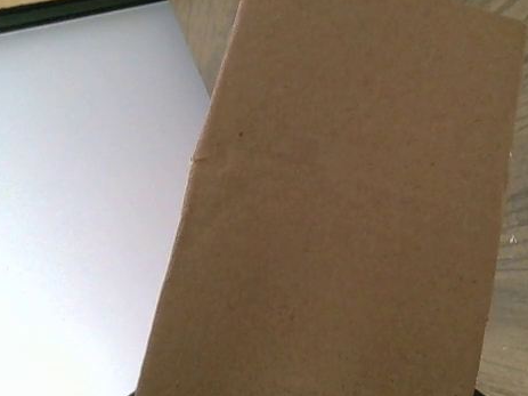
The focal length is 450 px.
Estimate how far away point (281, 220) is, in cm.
8.7
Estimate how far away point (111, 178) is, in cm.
71.9
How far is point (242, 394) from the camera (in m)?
0.08
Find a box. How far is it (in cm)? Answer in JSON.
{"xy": [310, 365], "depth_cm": 8.2}
